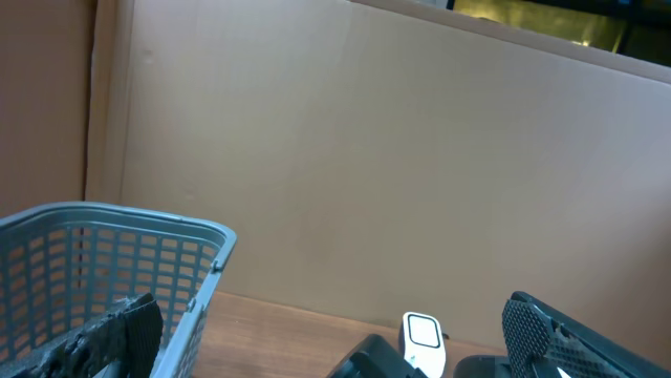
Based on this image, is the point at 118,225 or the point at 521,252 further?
the point at 521,252

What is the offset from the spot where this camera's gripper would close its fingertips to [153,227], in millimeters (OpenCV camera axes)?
(-315, 32, 490)

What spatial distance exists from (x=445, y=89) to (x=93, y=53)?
2.515ft

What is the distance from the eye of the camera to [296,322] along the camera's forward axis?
0.83 metres

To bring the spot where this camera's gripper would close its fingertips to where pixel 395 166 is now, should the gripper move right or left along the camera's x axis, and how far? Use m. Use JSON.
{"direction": "right", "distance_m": 0.144}

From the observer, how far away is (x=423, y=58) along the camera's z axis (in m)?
0.77

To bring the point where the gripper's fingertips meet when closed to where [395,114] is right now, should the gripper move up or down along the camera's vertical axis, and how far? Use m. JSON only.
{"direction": "up", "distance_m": 0.207}

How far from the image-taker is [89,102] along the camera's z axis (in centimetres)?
72.7

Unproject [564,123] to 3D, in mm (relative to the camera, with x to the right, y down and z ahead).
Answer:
(530, -153, 781)

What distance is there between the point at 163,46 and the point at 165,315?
1.941 feet

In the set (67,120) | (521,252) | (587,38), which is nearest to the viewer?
(67,120)

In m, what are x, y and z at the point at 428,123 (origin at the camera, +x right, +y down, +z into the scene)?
(0.215, -0.155, 0.794)

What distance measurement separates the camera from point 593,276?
854mm

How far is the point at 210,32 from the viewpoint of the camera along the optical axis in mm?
772

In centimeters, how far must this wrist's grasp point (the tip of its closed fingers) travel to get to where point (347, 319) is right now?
85.5

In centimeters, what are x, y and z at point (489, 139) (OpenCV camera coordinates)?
(35.9, -11.8, 79.6)

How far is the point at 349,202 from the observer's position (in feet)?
2.76

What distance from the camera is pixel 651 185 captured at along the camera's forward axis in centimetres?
80.2

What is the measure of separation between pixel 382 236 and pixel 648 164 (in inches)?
25.55

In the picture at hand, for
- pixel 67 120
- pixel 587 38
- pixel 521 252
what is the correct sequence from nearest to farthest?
pixel 67 120 < pixel 521 252 < pixel 587 38

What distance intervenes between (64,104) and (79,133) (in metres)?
0.07

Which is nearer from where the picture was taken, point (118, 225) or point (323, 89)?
point (118, 225)

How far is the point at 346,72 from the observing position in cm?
77.9

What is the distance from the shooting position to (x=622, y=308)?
0.87 meters

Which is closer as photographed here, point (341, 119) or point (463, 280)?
point (341, 119)

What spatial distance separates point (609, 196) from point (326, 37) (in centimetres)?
77.3

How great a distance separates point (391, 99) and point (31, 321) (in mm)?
768
